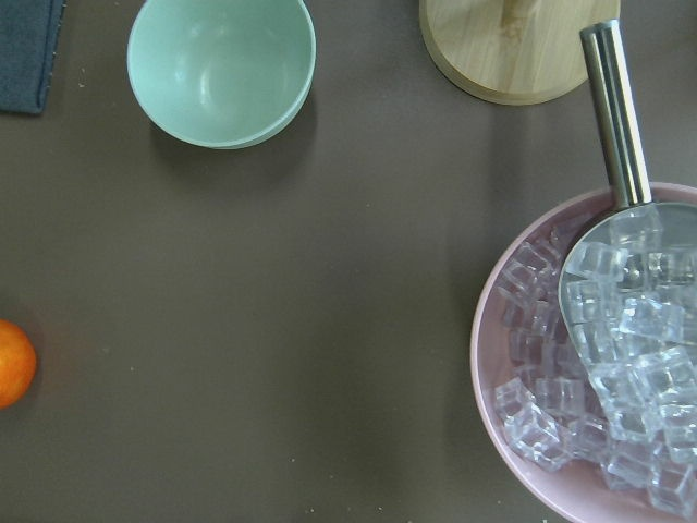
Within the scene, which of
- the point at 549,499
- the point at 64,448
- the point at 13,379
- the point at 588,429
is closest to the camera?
the point at 549,499

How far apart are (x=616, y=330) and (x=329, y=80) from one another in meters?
0.276

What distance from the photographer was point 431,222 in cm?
38.9

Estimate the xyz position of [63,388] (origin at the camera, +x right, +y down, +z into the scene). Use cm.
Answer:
(-23.0, 10.3, 40.4)

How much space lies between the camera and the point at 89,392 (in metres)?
0.402

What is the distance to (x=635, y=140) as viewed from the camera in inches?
10.21

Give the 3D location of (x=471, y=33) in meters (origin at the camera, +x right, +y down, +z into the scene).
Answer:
(0.093, -0.174, 0.386)

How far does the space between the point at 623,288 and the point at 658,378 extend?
2.11 inches

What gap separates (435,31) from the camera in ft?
1.273

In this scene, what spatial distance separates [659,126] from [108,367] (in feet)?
1.533

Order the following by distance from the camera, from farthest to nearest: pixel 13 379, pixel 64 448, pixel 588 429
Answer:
1. pixel 64 448
2. pixel 13 379
3. pixel 588 429

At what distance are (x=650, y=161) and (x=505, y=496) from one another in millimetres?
273

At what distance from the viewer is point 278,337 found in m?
0.393

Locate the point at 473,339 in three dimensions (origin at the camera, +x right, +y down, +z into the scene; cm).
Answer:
(6.9, 4.5, 28.3)

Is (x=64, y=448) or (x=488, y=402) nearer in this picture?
(x=488, y=402)

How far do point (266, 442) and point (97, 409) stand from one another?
13.9 centimetres

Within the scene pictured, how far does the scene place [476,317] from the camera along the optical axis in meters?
0.283

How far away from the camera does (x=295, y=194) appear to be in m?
0.399

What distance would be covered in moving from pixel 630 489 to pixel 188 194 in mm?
372

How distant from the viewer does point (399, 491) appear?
1.239 feet

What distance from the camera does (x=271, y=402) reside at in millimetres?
390

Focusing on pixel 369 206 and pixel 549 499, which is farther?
pixel 369 206

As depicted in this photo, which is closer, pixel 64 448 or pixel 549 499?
pixel 549 499
